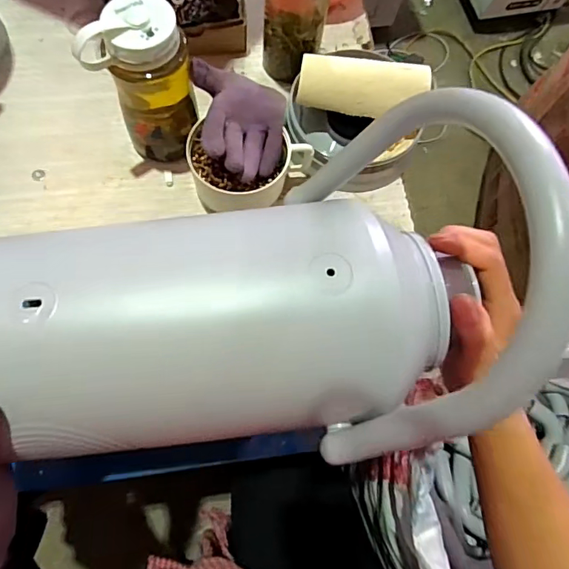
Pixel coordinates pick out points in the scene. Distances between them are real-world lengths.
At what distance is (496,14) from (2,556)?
173.8 cm

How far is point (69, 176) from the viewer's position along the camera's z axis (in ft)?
1.788

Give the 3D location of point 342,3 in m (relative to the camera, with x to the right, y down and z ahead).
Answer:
(0.083, -0.406, 0.645)

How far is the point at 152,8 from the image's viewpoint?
39.5cm

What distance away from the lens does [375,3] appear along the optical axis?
129.0 centimetres

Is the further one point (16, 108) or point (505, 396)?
point (16, 108)

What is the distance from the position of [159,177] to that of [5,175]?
0.590 feet

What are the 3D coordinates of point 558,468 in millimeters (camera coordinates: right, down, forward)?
(388, 252, 748)

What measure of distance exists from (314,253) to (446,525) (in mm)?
613

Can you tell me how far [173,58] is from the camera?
42.3cm

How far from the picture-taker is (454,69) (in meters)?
1.452

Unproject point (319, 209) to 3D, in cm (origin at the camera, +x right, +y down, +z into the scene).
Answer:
(2.2, -5.1, 31.1)

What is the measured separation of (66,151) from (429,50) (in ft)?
4.380

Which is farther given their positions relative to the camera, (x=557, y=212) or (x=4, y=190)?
(x=4, y=190)

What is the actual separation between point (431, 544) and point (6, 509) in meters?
0.458

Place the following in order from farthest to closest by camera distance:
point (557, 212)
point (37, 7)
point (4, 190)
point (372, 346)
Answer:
point (37, 7), point (4, 190), point (372, 346), point (557, 212)

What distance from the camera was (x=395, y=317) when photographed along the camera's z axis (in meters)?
0.287

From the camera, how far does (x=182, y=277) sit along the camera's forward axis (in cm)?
29.4

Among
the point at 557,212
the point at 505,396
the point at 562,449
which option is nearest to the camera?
the point at 557,212

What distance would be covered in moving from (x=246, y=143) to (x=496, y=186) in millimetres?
848

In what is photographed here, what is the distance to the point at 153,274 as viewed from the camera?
0.292m

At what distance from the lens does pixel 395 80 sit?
50.6 centimetres

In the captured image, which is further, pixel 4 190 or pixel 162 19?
pixel 4 190
